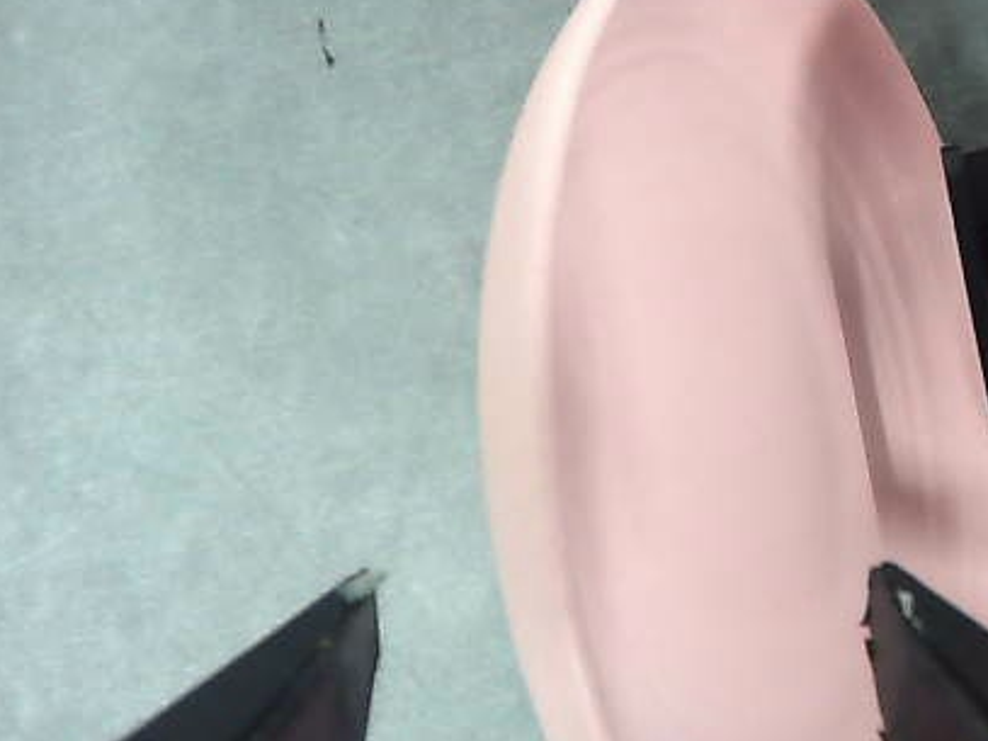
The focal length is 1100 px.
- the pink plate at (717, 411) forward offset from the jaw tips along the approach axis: 9.7 cm
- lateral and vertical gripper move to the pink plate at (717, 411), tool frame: right 1.8 cm, down 2.0 cm
